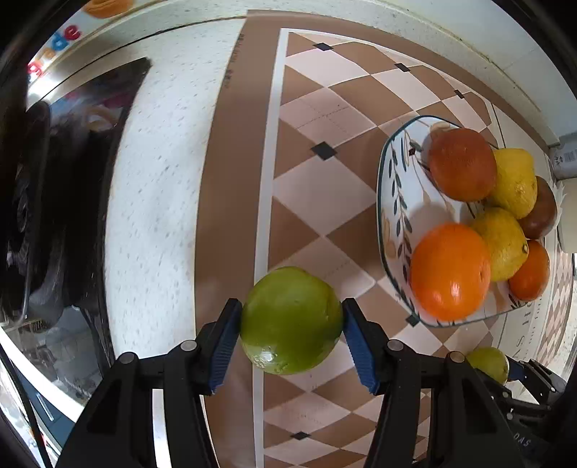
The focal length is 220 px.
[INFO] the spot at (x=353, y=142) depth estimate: 14 centimeters
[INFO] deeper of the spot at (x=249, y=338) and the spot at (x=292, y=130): The spot at (x=292, y=130)
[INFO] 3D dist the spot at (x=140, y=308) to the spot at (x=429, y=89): 33 centimeters
